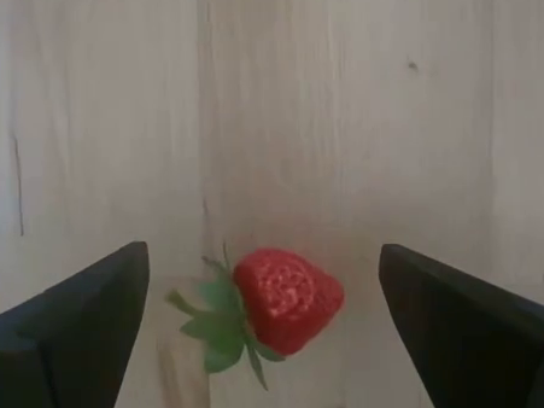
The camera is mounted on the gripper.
Query: Given 13 in, is point x=180, y=161 nearer the camera than that? Write 1 for yes and 0 for no.
Result: 1
Query: camera to point x=115, y=234 distance pls
Use inches. Just the number.
Result: 5.2
Query: From the camera, how far is point x=540, y=104? Use inches. Just the number.
Result: 5.1
Query: How far away does point x=226, y=88 sit from the point where this was shot? Use inches. Just the number.
Result: 5.1
Query: is the camera less than 2.5 in away from point x=161, y=192
Write 1 for yes and 0 for no.
Result: 0
